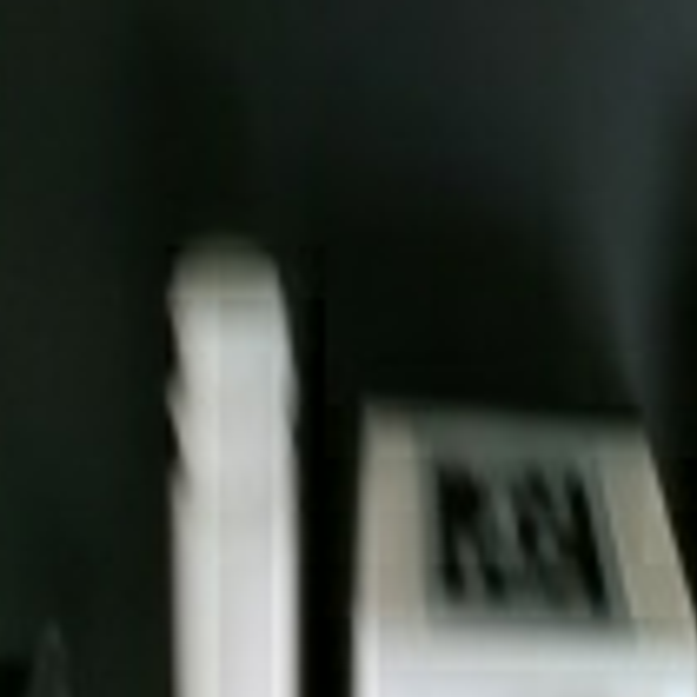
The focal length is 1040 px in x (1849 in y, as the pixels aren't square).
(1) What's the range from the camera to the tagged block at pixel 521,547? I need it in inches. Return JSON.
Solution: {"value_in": 5.2}
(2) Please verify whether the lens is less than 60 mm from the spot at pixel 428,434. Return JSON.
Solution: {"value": false}
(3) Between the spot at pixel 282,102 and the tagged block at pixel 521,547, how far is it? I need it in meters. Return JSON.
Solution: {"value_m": 0.045}
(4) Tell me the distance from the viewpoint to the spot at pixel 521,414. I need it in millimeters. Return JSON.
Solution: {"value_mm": 145}
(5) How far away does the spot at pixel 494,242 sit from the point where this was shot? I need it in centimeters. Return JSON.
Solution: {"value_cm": 14.0}
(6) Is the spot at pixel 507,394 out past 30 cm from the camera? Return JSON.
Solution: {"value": false}
